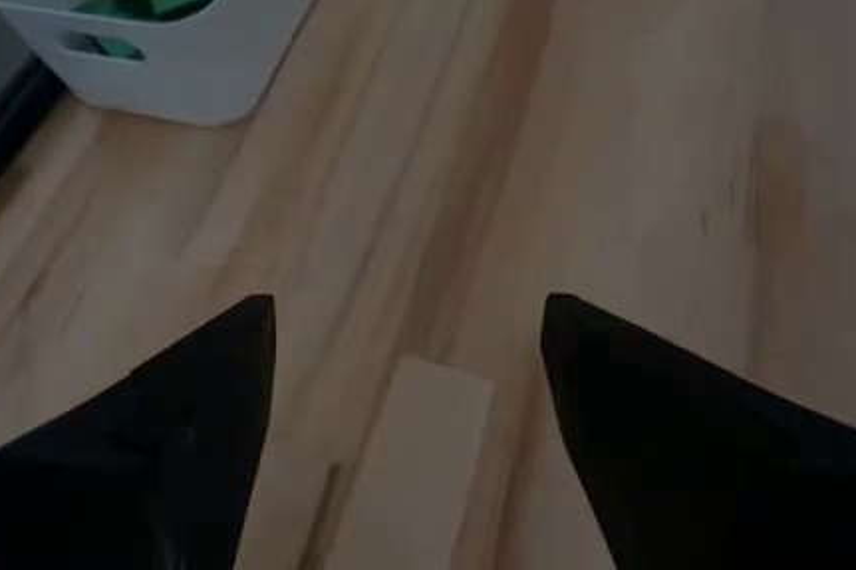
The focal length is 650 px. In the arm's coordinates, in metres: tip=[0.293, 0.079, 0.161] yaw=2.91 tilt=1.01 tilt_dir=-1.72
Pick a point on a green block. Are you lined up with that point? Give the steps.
Green block: pixel (171, 0)
Going straight down, the gripper lands at: (444, 533)
Error right in the image ~ -0.136 m
Error up in the image ~ 0.278 m
Image right, in the arm's axes = (cos(yaw), sin(yaw)) = (cos(2.91), sin(2.91)) = (-0.973, 0.230)
Image up, in the arm's axes = (-sin(yaw), cos(yaw)) = (-0.230, -0.973)
Move = error right * image right + error up * image up = -0.136 * (-0.973, 0.230) + 0.278 * (-0.230, -0.973) = (0.068, -0.302) m
New position = tip + move = (0.293, 0.079) + (0.068, -0.302) = (0.361, -0.223) m
Length of the move = sqrt(0.068**2 + (-0.302)**2) = 0.310 m
Lined up (within 0.02 m)? 0.310 >= 0.02, so no
